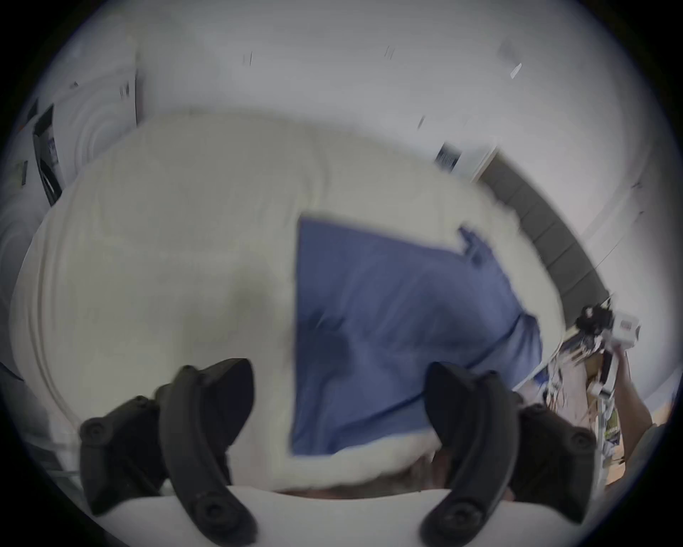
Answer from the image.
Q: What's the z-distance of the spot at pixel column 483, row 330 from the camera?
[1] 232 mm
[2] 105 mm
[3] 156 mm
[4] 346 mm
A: 4
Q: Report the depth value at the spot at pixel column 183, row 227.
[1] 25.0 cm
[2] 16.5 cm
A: 1
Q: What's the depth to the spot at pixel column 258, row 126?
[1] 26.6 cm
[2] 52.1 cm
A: 2
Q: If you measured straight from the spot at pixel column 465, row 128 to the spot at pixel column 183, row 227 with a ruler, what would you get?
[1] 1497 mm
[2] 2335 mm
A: 1
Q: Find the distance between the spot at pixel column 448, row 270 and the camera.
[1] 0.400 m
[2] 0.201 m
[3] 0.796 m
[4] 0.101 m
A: 1
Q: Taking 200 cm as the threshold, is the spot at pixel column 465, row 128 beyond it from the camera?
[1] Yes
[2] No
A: 2
